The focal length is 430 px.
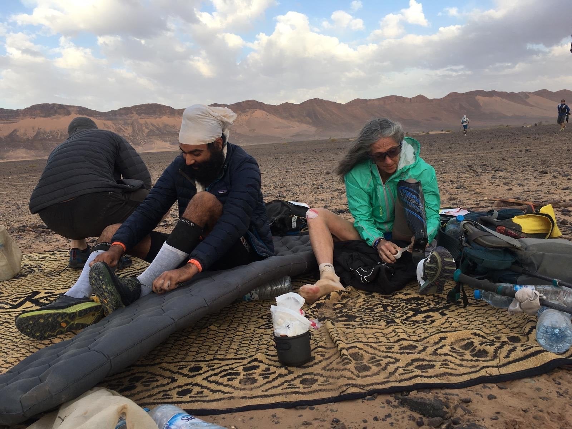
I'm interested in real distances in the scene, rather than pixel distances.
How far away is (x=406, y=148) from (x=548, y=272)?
1328 mm

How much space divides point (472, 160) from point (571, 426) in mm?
12073

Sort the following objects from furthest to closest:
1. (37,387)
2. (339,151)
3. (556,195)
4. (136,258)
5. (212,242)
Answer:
1. (339,151)
2. (556,195)
3. (136,258)
4. (212,242)
5. (37,387)

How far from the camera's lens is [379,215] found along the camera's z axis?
139 inches

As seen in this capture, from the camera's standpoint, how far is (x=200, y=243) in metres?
2.80

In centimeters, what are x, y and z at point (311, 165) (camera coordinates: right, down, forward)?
(96, -183, 1608)

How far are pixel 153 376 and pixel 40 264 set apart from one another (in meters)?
3.16

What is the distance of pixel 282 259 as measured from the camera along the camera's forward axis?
10.5ft

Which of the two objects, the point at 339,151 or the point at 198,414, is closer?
the point at 198,414

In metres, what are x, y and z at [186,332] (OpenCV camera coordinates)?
(-0.66, 0.78, 2.84)

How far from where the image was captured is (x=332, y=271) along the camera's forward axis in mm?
3209

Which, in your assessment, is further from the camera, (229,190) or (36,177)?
(36,177)

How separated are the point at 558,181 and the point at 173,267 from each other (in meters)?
6.96

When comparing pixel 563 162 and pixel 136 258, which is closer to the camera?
pixel 136 258

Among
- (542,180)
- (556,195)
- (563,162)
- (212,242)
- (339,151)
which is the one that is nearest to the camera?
(212,242)

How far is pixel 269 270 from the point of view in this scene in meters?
3.02

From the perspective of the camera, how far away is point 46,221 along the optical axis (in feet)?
13.0

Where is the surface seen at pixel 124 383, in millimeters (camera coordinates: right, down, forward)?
(-851, 895, 2264)

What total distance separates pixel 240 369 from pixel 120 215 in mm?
2373

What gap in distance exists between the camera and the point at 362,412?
1.86 meters

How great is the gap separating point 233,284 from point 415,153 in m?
1.78

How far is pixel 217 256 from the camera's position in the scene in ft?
9.20

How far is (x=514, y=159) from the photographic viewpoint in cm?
1152
